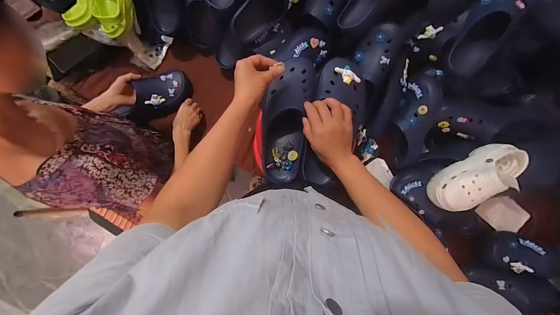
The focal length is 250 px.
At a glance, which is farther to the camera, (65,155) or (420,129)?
(420,129)

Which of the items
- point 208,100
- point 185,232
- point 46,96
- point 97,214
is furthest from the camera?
point 46,96

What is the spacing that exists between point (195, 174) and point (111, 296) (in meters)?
0.235

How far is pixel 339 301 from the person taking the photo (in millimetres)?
195

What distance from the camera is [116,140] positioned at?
0.551 m

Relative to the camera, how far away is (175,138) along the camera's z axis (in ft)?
2.435

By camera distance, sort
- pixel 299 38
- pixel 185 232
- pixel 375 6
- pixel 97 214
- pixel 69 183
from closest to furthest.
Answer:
pixel 185 232
pixel 69 183
pixel 375 6
pixel 299 38
pixel 97 214

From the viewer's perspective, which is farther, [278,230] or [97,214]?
[97,214]

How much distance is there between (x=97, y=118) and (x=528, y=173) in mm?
1342

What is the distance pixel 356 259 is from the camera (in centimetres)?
23.2

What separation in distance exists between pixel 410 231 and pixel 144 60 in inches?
36.72

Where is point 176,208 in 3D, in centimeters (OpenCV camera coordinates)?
(-15.2, 7.5, 36.3)

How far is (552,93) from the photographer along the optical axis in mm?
759

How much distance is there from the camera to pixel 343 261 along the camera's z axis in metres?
0.228

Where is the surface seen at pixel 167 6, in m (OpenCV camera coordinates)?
(-0.334, -0.446, 0.729)

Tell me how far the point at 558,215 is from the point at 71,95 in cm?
176.1

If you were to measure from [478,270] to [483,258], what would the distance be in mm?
47

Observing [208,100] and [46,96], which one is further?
[46,96]

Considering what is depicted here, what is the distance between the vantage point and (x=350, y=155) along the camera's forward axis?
500 mm

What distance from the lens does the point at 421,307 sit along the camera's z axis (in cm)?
20.0

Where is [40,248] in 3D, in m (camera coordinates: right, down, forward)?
(-1.454, 0.549, 1.492)

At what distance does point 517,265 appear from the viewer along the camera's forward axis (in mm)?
758

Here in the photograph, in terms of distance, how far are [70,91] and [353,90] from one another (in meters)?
0.995
